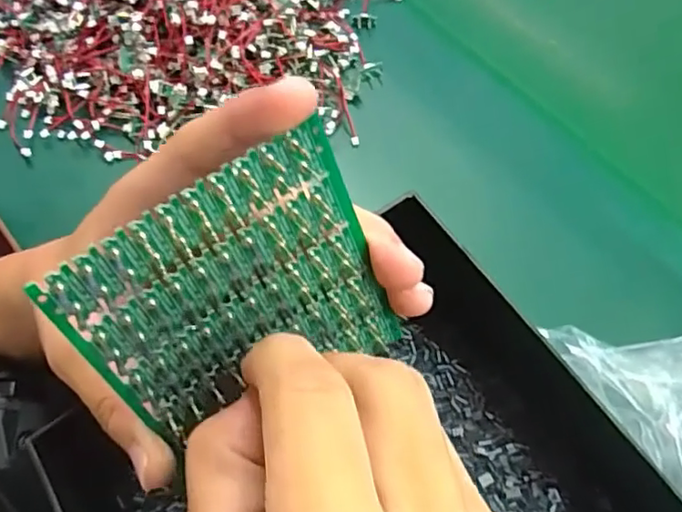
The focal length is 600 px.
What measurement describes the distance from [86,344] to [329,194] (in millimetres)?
75

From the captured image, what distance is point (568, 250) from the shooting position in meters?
0.39

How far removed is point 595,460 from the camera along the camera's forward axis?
0.861 ft

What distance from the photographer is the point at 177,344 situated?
162 mm

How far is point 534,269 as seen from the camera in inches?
15.31

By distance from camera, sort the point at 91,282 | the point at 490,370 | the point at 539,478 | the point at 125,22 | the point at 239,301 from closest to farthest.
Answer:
the point at 91,282 < the point at 239,301 < the point at 539,478 < the point at 490,370 < the point at 125,22

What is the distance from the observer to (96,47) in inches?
13.87

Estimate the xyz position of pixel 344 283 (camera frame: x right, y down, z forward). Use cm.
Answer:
(0.1, 0.9, 18.3)

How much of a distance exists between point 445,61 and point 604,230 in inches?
5.85

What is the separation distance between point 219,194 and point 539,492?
19.0 cm

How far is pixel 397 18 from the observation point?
0.41 metres

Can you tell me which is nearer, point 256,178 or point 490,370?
point 256,178

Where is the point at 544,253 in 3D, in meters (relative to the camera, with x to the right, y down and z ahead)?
(0.131, -0.001, 0.391)

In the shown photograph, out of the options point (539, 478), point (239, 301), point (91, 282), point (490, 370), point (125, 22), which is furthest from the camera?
point (125, 22)

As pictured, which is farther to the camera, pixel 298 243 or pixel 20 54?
pixel 20 54

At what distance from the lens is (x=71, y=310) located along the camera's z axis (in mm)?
142

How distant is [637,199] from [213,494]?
0.34m

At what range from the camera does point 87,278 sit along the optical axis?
140 mm

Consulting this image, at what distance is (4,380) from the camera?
0.858 feet

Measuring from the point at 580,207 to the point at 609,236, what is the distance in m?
0.03

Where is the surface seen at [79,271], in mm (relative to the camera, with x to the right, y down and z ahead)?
(-62, 4, 138)

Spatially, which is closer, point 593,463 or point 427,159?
point 593,463

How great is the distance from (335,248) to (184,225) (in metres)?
0.05
